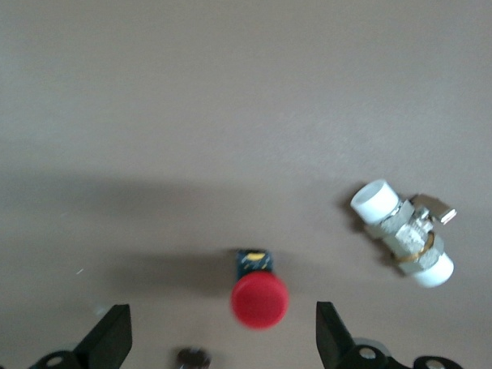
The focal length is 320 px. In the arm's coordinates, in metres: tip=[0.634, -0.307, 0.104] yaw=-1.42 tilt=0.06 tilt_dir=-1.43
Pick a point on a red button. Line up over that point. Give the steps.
Red button: pixel (259, 300)
Going straight down, the gripper lands at: (225, 251)
Offset right in the image ~ 0.022 m
Offset up in the image ~ -0.011 m
Image right, in the arm's axes = (cos(yaw), sin(yaw)) = (cos(-1.42), sin(-1.42)) = (0.150, -0.989)
Image up, in the arm's axes = (-sin(yaw), cos(yaw)) = (0.989, 0.150)
Move = offset right * image right + offset up * image up = 0.022 * (0.150, -0.989) + (-0.011) * (0.989, 0.150) = (-0.008, -0.023) m
Target = tip + move = (0.634, -0.307) + (-0.008, -0.023) = (0.626, -0.330) m
Distance to move = sqrt((-0.008)**2 + (-0.023)**2) = 0.024 m
Lined up before the move (within 0.02 m)? 0.024 >= 0.02, so no
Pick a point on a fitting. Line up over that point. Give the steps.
Fitting: pixel (402, 233)
Going straight down, the gripper lands at: (225, 251)
Offset right in the image ~ 0.140 m
Offset up in the image ~ 0.018 m
Image right, in the arm's axes = (cos(yaw), sin(yaw)) = (cos(-1.42), sin(-1.42)) = (0.150, -0.989)
Image up, in the arm's axes = (-sin(yaw), cos(yaw)) = (0.989, 0.150)
Move = offset right * image right + offset up * image up = 0.140 * (0.150, -0.989) + 0.018 * (0.989, 0.150) = (0.039, -0.136) m
Target = tip + move = (0.634, -0.307) + (0.039, -0.136) = (0.673, -0.443) m
Distance to move = sqrt(0.039**2 + (-0.136)**2) = 0.141 m
Lined up before the move (within 0.02 m)? 0.141 >= 0.02, so no
